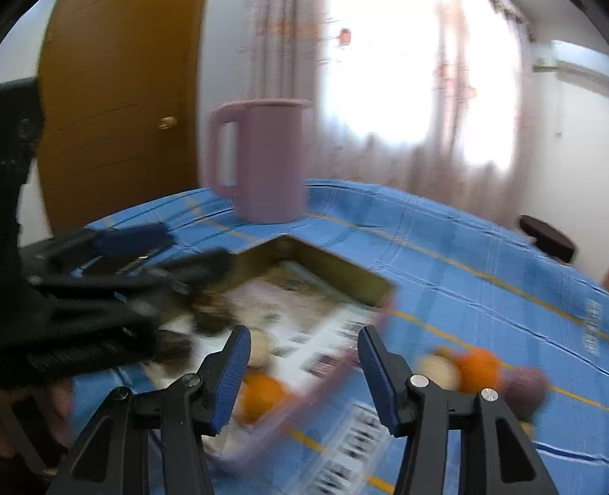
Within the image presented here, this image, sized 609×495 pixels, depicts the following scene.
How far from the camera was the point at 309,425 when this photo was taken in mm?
138

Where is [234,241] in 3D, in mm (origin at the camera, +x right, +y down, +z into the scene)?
(-105, -10, 366)

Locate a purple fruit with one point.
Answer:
(523, 390)

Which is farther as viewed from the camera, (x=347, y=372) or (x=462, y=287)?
(x=462, y=287)

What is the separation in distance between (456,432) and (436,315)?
13.7 cm

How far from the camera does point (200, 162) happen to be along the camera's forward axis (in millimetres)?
991

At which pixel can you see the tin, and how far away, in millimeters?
(341, 279), 261 millimeters

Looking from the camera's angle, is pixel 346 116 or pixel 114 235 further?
pixel 346 116

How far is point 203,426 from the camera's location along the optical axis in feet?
0.188

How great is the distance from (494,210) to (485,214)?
11.4cm

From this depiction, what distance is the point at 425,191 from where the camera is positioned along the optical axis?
1.296 meters

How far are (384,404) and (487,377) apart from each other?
0.136 metres

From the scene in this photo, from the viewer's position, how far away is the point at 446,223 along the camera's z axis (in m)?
0.368

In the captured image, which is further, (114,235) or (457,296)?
(457,296)

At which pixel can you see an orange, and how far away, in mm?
(478, 369), 141 mm

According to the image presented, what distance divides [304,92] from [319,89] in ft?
0.225

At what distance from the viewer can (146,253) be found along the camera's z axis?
1.011 feet

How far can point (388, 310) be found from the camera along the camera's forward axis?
0.204 meters

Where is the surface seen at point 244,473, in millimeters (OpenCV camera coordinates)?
(-37, 136, 103)

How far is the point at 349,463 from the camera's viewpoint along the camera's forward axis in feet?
0.368
